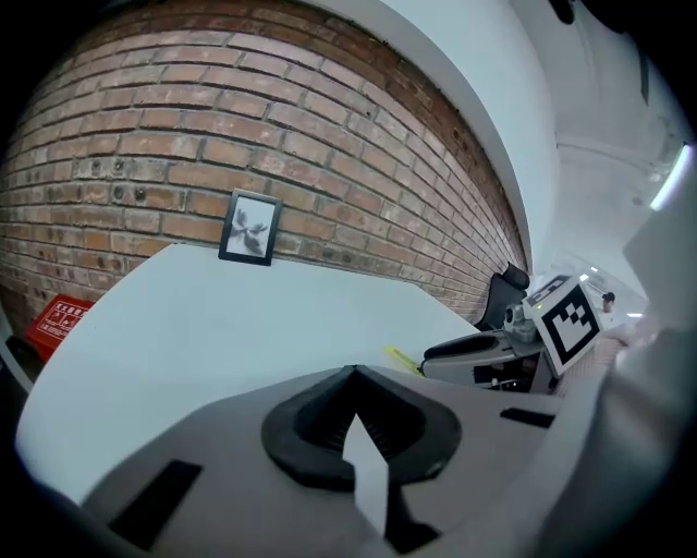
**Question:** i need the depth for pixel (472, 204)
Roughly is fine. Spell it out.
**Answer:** sixty-two centimetres

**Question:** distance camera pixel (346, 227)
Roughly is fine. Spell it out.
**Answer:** forty-four centimetres

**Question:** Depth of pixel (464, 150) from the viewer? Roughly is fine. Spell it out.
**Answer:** forty-seven centimetres

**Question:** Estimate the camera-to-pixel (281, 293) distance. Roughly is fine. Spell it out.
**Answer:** twenty-seven centimetres

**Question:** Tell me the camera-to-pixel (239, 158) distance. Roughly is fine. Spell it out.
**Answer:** twenty-six centimetres

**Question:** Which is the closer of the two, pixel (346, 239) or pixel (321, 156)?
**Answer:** pixel (321, 156)

